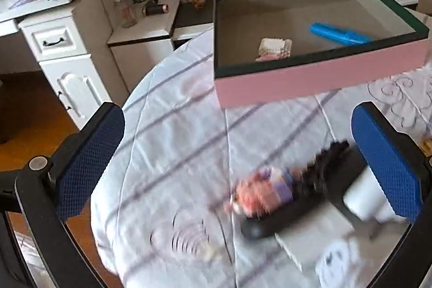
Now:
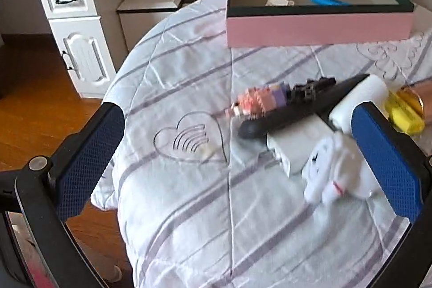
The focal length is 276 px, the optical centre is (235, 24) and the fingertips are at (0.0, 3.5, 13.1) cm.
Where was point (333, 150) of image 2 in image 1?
[349, 261]
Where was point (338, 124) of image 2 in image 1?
[354, 209]
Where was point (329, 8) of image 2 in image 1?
[333, 52]
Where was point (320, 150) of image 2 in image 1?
[335, 255]
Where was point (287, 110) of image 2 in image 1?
[295, 206]
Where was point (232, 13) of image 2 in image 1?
[221, 74]
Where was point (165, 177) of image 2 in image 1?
[168, 279]
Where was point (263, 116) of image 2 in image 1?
[267, 214]
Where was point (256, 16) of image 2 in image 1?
[248, 74]
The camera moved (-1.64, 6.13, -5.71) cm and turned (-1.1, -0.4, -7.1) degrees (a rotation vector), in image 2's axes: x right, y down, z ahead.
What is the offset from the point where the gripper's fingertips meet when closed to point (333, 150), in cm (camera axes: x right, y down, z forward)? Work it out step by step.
In image 1: (349, 261)
Lens distortion: too large to triangulate
Depth ≈ 16.6 cm
Right of the camera ≈ 6.7 cm
Down from the camera ≈ 8.6 cm
Offset = (right, down, depth) - fingertips = (6.7, 8.6, 16.6) - (0.0, 3.5, 13.1) = (6.7, 5.1, 3.5) cm
Between the fingers? no
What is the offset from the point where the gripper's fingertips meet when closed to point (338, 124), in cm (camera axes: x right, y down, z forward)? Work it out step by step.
In image 1: (354, 209)
Lens distortion: too large to triangulate
Depth ≈ 21.7 cm
Right of the camera ≈ 9.0 cm
Down from the camera ≈ 8.7 cm
Offset = (right, down, depth) - fingertips = (9.0, 8.7, 21.7) - (0.0, 3.5, 13.1) = (9.0, 5.2, 8.6) cm
Between the fingers? no
